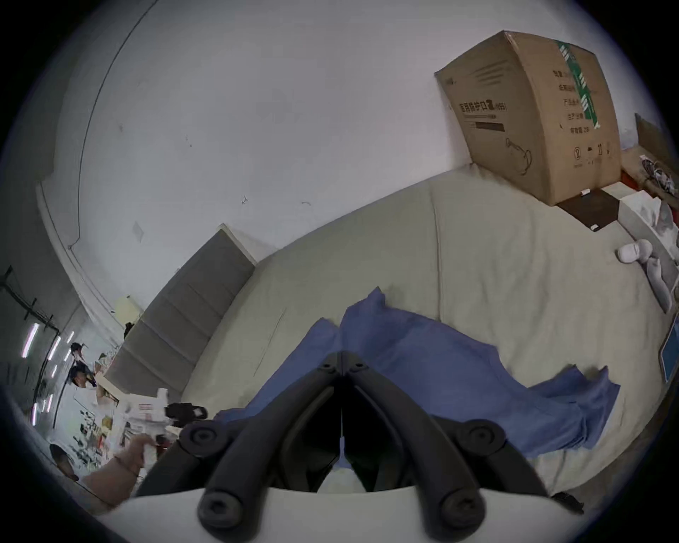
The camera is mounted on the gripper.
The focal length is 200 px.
Compute the norm of the vector from the point at 224,344 to the point at 272,220.
A. 78.2 cm
B. 36.3 cm
A.
In three-dimensional space, how far apart are the point at 187,315 and the point at 462,338?
A. 111.3 cm
B. 59.2 cm
A.
Which of the two, the point at 272,220 or the point at 187,315, is further from the camera?
A. the point at 272,220
B. the point at 187,315
A.
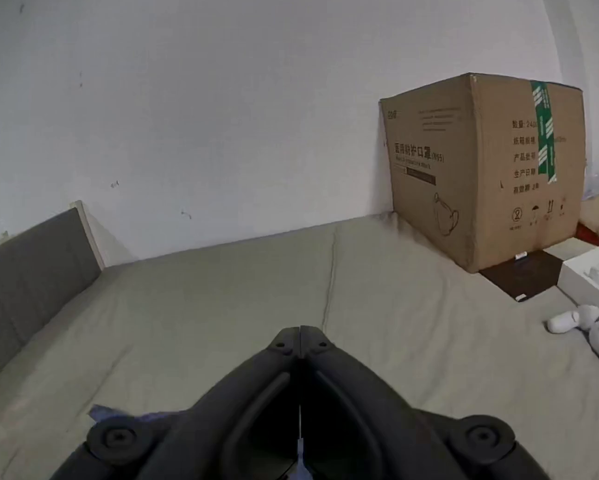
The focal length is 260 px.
Compute the norm of the vector from the point at 345,211 to the point at 234,356.
A. 173.5 cm
B. 82.4 cm
B.
In three-dimensional space, how far apart are the point at 222,134 and the point at 423,355?
A. 103.3 cm
B. 59.9 cm
A.
Which of the two, the point at 234,356 or the point at 345,211, is further from the camera?
A. the point at 234,356
B. the point at 345,211
B.
